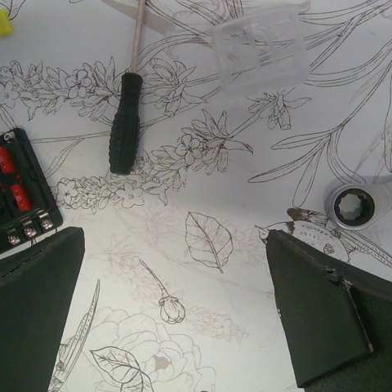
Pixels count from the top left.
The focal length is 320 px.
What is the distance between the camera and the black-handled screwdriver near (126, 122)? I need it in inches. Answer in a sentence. The camera is 8.9 inches from the black-handled screwdriver near (126, 122).
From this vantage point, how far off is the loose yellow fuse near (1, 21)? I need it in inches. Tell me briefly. Roughly 9.8 inches.
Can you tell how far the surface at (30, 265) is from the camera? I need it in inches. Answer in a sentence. It's roughly 3.6 inches from the lens.
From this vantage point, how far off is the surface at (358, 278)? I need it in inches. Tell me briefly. 3.7 inches.
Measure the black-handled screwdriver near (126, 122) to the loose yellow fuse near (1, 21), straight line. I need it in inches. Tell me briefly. Somewhere around 5.5 inches.
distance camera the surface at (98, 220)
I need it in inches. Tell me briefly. About 9.7 inches from the camera.
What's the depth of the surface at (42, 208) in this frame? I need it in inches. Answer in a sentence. Its depth is about 9.2 inches.
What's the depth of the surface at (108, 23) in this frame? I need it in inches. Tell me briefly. Approximately 9.6 inches.
